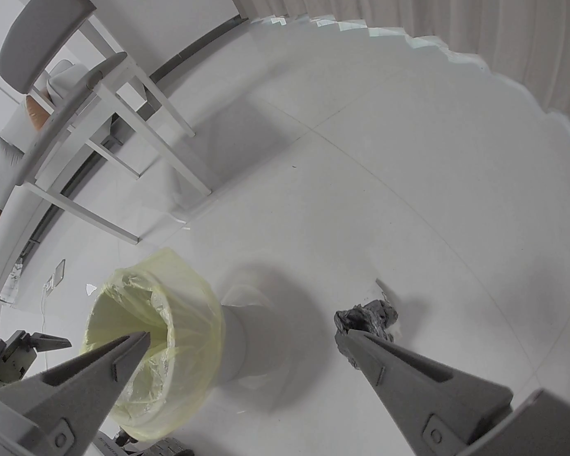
The camera sees the point at column 254, row 363 at a depth of 38.6 cm.
A string stretched from the point at column 107, row 199 to the point at column 187, row 365 would measure 110.2 cm.
The distance of the point at column 254, row 363 from the point at column 224, row 396 is about 10.5 cm.
